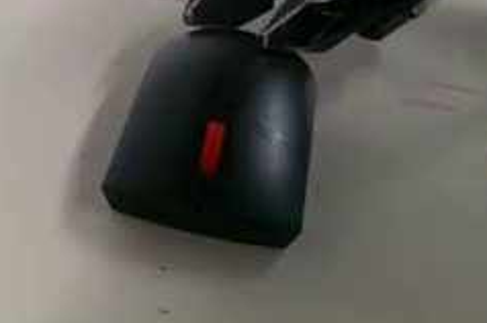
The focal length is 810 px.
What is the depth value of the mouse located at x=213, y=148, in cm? 24.2
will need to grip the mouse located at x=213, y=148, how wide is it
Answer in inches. 2.3
